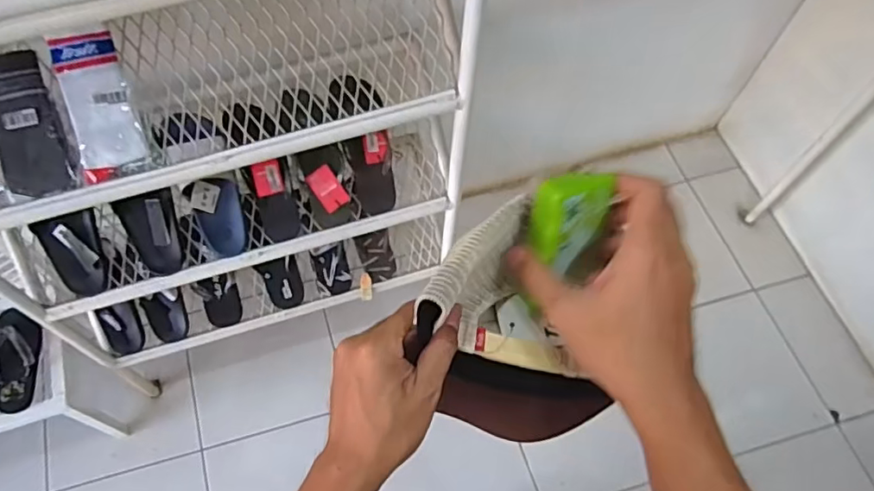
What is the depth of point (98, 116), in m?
0.818
